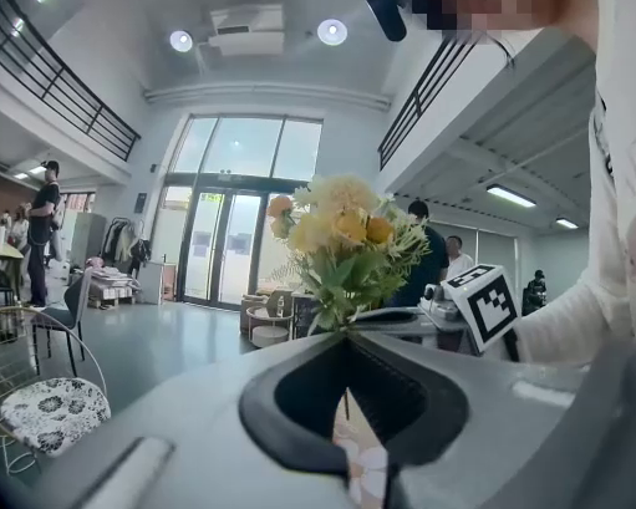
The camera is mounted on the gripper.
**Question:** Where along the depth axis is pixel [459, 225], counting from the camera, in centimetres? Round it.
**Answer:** 333 centimetres

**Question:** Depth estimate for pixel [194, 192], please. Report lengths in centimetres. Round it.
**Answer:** 359 centimetres

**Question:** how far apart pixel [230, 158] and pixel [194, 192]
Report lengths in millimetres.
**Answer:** 1054 millimetres

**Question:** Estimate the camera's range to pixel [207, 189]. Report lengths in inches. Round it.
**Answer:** 143 inches

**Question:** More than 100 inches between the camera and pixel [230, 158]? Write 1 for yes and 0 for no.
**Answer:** 1

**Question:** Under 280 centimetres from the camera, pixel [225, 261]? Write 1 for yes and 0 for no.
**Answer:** 0

